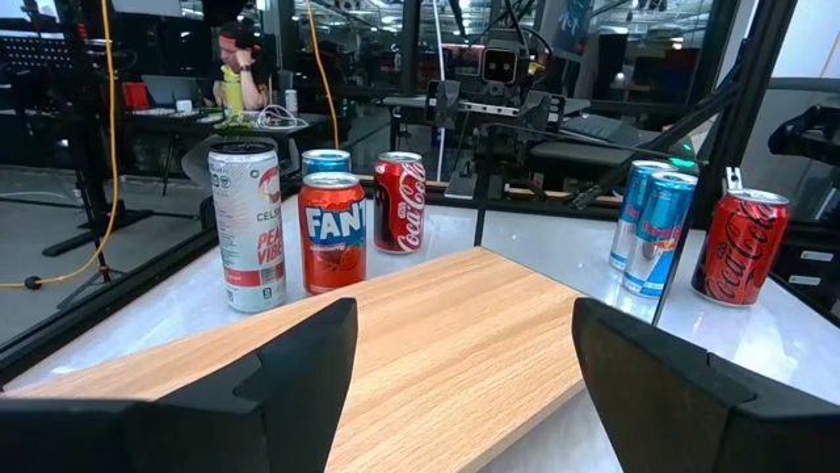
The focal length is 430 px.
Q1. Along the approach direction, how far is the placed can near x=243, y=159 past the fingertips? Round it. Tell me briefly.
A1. Approximately 26cm.

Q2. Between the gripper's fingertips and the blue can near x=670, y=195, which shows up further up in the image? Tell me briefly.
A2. The blue can near x=670, y=195 is further up in the image.

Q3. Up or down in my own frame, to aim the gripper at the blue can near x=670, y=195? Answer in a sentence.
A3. It's down in the gripper's frame.

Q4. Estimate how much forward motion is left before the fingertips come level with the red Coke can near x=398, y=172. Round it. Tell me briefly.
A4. 41cm more.

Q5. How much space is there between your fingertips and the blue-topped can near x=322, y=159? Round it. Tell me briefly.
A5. About 37cm straight-line.

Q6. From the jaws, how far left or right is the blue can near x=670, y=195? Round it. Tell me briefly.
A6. 25cm to the right, more or less.

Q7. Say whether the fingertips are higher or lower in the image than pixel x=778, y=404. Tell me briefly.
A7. In the image, the fingertips appear higher than pixel x=778, y=404.

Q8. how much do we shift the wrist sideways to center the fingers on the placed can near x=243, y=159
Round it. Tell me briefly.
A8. Just about 16cm to the left.

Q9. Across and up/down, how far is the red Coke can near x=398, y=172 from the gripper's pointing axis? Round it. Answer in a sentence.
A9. Shift 4cm to the left and 4cm down.

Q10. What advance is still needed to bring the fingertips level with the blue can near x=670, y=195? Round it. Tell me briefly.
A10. 34cm from the fingertips.

